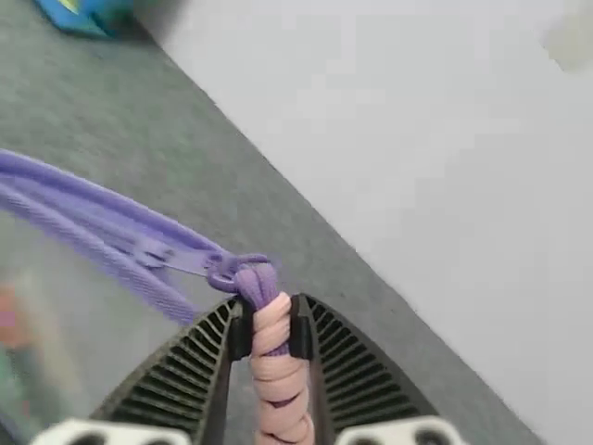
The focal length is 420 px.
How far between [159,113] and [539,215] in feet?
1.60

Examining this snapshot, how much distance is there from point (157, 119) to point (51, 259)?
0.25 m

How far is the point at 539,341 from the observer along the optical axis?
558mm

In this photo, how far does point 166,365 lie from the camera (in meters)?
0.09

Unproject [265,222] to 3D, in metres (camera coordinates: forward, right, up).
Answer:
(0.531, -0.051, 0.000)

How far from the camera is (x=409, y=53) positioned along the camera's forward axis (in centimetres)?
50.2

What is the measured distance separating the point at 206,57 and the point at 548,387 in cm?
67.1

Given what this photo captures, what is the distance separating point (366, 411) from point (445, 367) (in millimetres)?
538

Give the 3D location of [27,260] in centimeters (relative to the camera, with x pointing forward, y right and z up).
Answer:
(32.8, -21.7, -2.9)

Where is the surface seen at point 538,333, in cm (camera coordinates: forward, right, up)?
(55.4, 30.8, -14.6)

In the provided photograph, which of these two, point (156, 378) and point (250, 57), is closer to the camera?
point (156, 378)

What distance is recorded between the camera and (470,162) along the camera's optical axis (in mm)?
515

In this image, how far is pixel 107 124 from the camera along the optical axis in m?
0.47

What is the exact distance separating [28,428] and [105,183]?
23.2cm

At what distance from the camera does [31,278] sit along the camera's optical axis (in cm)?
32.1

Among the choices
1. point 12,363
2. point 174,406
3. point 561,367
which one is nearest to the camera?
point 174,406

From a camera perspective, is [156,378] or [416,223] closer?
[156,378]

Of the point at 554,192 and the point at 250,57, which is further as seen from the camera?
the point at 250,57

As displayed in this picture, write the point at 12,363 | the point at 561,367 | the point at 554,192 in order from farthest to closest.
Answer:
the point at 561,367 → the point at 554,192 → the point at 12,363

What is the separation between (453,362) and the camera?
583 millimetres

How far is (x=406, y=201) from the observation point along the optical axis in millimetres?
564

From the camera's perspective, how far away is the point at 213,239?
1.500 feet

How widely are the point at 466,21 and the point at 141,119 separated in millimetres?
394
